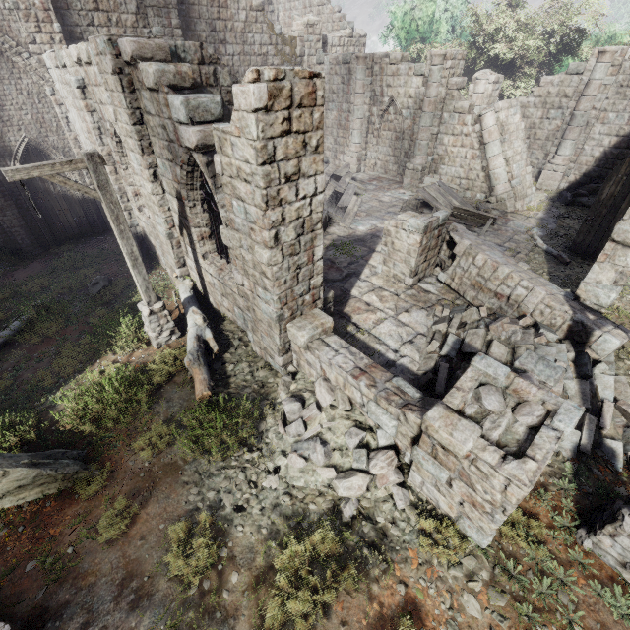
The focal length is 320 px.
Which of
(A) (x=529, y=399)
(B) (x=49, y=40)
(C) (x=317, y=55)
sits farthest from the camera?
(C) (x=317, y=55)

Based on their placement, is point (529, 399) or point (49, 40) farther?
point (49, 40)

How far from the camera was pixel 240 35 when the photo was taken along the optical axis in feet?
56.7

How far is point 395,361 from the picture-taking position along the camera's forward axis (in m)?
7.45

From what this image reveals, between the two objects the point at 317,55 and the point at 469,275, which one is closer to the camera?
the point at 469,275

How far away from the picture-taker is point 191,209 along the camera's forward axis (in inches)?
326

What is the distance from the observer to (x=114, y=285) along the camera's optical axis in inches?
459

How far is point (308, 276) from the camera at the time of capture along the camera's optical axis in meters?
6.46

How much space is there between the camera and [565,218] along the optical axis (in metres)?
14.1

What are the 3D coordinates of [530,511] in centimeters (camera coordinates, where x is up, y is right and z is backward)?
(-309, 339, -496)

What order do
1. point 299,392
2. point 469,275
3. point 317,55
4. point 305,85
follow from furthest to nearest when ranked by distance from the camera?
point 317,55, point 469,275, point 299,392, point 305,85

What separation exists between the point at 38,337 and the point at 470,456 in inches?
448

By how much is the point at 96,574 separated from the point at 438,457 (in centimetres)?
521

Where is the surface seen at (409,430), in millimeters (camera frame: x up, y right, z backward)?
(-1898, 1542, -5168)

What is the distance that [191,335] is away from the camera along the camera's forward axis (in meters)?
8.14

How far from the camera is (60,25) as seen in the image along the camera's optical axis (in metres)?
12.6

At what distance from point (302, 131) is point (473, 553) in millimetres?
6751

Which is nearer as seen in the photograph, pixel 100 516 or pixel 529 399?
pixel 529 399

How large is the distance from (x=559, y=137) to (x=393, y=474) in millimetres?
20149

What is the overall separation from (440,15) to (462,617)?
38.2 meters

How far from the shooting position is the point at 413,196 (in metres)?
15.2

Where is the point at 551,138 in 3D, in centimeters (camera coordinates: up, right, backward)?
(950, 1273, -1694)

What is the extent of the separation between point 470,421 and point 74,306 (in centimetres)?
1232
